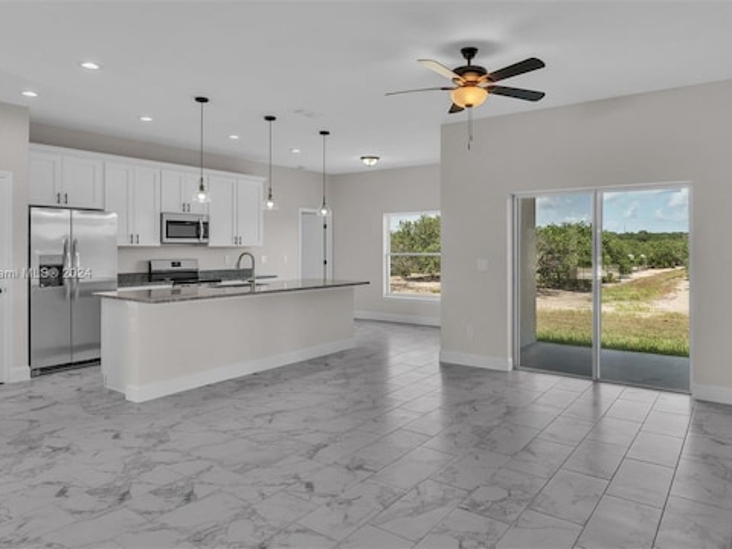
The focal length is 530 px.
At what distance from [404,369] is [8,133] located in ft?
14.8

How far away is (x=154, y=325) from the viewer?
4745 millimetres

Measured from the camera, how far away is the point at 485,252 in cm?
574

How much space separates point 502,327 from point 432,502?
3218 mm

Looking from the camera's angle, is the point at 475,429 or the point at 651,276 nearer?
the point at 475,429

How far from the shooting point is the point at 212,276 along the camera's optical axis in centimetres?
793

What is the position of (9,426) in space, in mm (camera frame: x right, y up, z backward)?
(-2602, -1111, -3974)

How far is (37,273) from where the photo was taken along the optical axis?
17.9ft

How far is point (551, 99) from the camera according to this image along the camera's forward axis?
496cm

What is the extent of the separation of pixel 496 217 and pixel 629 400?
2.24m

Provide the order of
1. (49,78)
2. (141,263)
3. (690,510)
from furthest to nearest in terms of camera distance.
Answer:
(141,263) > (49,78) > (690,510)

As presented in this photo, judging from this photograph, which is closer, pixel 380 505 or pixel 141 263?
pixel 380 505

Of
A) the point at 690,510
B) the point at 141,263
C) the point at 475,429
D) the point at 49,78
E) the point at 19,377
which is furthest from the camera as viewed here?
the point at 141,263

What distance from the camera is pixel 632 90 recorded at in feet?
15.2

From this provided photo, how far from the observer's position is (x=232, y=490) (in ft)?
9.39

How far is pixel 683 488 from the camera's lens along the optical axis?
9.17 feet

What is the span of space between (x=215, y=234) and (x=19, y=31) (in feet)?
13.6

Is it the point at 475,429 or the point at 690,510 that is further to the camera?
the point at 475,429

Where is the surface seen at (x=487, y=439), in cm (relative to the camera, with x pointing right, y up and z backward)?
(82, -112, -356)

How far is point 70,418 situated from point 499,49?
13.8 feet

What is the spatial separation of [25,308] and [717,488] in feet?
19.4

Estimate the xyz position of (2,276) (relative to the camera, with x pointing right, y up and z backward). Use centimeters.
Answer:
(-346, -2, -517)

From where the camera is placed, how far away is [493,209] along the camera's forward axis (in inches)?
223
